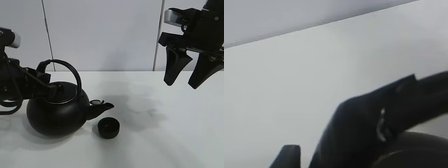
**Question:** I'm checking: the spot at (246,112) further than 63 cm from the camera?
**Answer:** nope

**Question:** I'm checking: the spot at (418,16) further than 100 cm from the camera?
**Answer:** nope

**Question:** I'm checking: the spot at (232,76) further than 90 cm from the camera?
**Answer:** nope

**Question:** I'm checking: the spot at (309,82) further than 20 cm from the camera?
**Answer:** yep

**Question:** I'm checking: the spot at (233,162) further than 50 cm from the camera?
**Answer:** nope

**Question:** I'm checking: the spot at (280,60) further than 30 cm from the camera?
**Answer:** yep

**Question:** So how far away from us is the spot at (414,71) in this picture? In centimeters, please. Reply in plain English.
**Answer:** Around 37.4 cm.

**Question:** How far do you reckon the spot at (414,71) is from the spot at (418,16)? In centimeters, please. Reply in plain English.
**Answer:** About 12.0 cm, straight-line.

